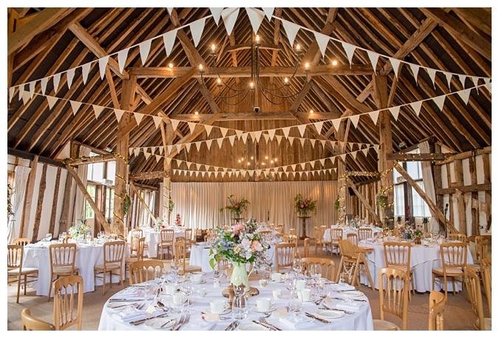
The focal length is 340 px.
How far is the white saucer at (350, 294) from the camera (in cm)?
303.8
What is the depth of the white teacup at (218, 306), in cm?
249.0
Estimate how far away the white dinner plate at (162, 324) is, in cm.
233.6
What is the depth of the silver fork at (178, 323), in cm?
236.1
